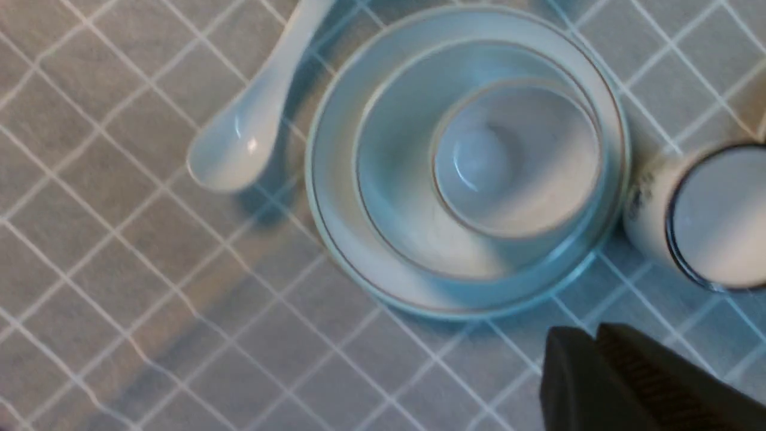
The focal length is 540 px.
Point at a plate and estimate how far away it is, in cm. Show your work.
Pixel: (434, 297)
Edges: (306, 162), (629, 162)
Size in pixels = 629 - 306 = 323 px
Physical size ~ 18.4 cm
Distance = focal length * physical size / size in pixels = 540 * 18.4 / 323 = 30.8 cm
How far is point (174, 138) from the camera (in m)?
0.307
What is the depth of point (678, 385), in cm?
9.1
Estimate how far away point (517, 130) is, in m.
0.312
